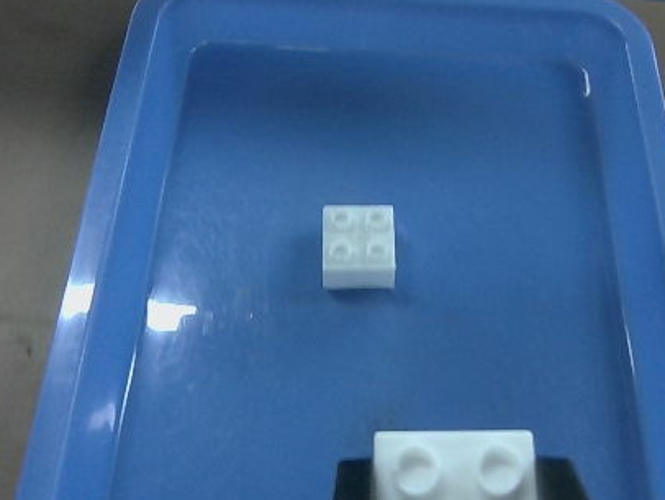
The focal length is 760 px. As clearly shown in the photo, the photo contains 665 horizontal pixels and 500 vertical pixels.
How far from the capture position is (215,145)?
383 millimetres

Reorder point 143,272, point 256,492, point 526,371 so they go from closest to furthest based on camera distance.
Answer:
point 256,492, point 526,371, point 143,272

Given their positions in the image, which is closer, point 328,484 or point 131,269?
point 328,484

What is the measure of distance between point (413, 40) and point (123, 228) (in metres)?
0.182

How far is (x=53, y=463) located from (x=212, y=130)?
17.4cm

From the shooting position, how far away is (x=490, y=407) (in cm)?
31.7

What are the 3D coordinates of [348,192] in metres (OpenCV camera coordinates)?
(0.008, -0.028, 0.369)

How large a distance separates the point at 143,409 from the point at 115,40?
0.677 ft

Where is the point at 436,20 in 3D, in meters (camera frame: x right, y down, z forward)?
(0.055, -0.122, 0.395)

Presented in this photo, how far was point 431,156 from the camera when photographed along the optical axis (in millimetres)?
378

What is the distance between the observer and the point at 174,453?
0.312 m

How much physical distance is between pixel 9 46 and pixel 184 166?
125 mm

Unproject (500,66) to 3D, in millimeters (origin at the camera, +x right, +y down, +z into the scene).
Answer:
(92, -100, 405)

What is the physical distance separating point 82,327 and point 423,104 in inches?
7.82

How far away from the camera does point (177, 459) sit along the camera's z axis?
31.1 centimetres

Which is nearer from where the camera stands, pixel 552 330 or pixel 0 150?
pixel 552 330

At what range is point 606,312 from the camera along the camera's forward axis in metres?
0.336

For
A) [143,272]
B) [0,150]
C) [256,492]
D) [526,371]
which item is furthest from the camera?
[0,150]

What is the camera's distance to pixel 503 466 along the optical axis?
0.472 ft

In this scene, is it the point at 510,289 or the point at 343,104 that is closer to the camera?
the point at 510,289

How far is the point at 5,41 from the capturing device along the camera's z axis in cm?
41.7

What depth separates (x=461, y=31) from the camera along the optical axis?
39.9 cm

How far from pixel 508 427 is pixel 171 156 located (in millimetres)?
205
